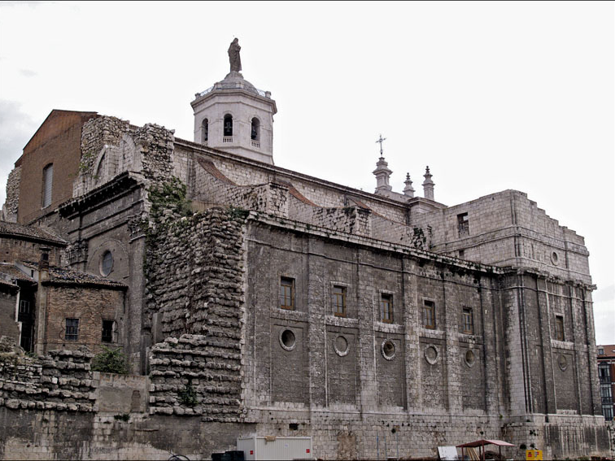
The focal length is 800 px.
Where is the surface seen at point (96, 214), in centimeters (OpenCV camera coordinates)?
(-966, -74, 3668)

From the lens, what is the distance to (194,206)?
35370 millimetres

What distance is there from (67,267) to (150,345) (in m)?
7.34

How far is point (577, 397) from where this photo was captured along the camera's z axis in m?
43.3

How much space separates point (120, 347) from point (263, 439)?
312 inches

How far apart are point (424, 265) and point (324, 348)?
8467 millimetres

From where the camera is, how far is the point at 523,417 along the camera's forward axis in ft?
131

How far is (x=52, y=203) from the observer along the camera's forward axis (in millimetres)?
39925

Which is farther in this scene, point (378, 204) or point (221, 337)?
point (378, 204)

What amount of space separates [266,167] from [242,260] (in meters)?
11.8

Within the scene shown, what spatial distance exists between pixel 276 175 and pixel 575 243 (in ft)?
59.2

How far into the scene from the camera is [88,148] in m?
38.1

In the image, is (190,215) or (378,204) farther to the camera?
(378,204)

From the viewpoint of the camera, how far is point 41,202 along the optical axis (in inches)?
1605

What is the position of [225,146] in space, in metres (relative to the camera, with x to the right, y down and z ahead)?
(-4.86, -4.99, 47.71)

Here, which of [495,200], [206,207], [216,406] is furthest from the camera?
[495,200]

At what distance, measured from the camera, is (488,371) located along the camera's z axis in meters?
40.6

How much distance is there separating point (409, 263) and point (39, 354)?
56.2ft

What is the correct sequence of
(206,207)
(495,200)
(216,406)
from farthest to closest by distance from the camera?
(495,200)
(206,207)
(216,406)

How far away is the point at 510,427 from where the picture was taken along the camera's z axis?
40.1 metres

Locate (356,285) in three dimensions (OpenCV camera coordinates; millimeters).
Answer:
(2179, 2449, 35502)

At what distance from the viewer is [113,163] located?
36.3m

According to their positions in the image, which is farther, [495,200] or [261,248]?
[495,200]
